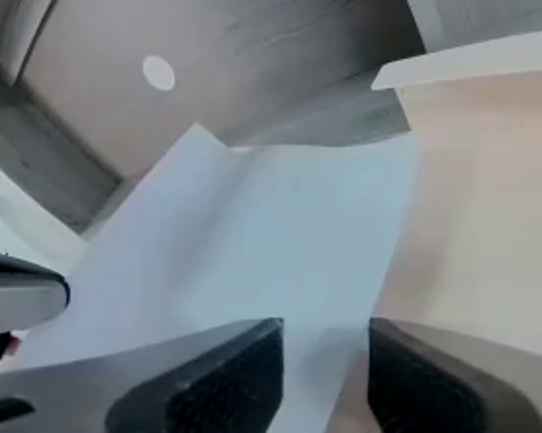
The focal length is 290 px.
Give me the depth of the spot at [90, 334].
A. 0.175 metres
B. 0.301 metres
Answer: A
Can you tell how far the curled sheet at [265, 224] is from the camera?
A. 0.127 metres
B. 0.190 metres
C. 0.424 metres
D. 0.284 metres
Answer: B
Say which is nearer to the lens: the spot at [388, 0] or the spot at [527, 169].
A. the spot at [527, 169]
B. the spot at [388, 0]
Answer: A
Can you tell if the spot at [533, 36] is more than 0.06 metres away from the camera?
A. No
B. Yes
Answer: B
In three-dimensional space, how far apart are the spot at [527, 169] and the curled sheet at [265, 224]?
A. 0.064 metres
B. 0.150 metres
C. 0.098 metres
Answer: B
The spot at [437, 16] nearer to the lens than the spot at [329, 222]?
A. No
B. Yes
Answer: B
How much distance separates the camera from the spot at [104, 116]?
A. 0.442 metres
B. 0.251 metres
Answer: A
how far the spot at [329, 222] from the spot at [90, 334]
A. 0.088 metres
B. 0.164 metres
Answer: B
